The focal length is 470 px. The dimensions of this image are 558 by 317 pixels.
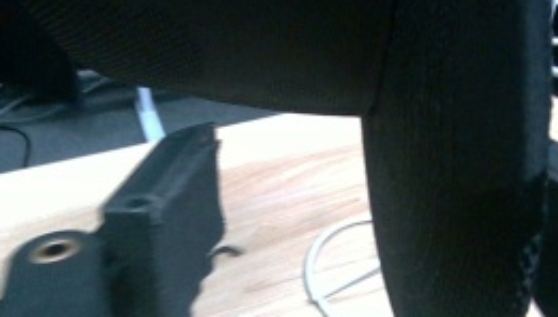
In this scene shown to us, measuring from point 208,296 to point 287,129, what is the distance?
0.259m

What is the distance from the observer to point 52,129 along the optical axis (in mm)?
1726

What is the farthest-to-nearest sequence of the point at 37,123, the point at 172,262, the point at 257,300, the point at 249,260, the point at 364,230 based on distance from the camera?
the point at 37,123 → the point at 364,230 → the point at 249,260 → the point at 257,300 → the point at 172,262

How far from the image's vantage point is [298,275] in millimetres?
377

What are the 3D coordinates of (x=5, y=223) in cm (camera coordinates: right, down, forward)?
(-24.2, 5.8, 43.0)

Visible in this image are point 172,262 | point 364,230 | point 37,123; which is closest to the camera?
point 172,262

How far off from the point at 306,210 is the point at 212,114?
144.5cm

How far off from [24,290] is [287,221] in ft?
1.220

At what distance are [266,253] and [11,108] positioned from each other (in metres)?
1.792

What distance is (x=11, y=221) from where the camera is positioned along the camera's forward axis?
0.431 meters

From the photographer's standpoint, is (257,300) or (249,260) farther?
(249,260)

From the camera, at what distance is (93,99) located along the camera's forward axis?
1929 millimetres

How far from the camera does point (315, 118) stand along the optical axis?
59.5 cm

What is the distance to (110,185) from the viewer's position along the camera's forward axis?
0.475 m

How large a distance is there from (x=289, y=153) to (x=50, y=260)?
1.509 ft

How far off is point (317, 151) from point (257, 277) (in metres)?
0.194

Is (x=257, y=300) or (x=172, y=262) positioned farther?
(x=257, y=300)

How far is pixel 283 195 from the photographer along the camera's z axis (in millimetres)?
463

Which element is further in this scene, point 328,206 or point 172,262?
point 328,206

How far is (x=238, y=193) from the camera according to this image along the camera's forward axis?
46.5cm

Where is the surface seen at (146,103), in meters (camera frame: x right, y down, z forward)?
(-0.479, -0.200, 1.725)

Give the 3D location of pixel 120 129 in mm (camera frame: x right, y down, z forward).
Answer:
(-569, -106, 1723)

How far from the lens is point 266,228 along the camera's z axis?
0.424m
